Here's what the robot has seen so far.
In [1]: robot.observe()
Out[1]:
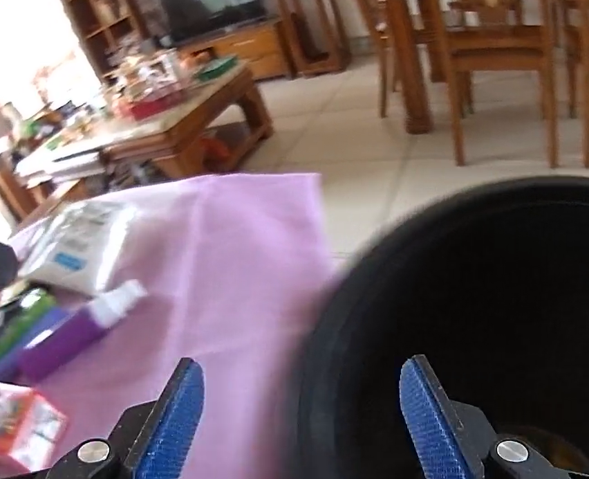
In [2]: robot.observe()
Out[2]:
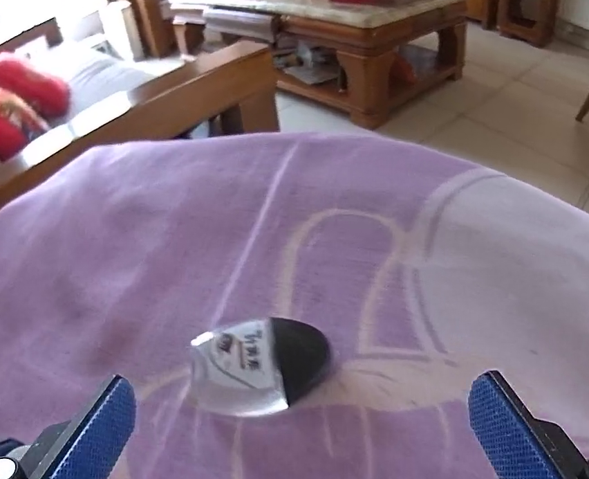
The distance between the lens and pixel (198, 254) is 21 centimeters.
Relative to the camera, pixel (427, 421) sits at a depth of 14 centimeters.
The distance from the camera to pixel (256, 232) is 21 centimeters.
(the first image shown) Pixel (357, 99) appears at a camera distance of 247 centimeters.
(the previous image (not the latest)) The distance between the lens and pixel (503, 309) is 27 centimeters.
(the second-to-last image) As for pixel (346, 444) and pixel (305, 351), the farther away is pixel (305, 351).
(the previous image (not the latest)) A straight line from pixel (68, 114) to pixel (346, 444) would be 260 centimeters long.
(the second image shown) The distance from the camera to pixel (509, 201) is 20 centimeters.
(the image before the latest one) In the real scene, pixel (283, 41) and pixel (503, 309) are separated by 321 centimeters, point to point.
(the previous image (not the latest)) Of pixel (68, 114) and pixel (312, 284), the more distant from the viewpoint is pixel (68, 114).
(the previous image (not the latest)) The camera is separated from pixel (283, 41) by 306 centimeters.
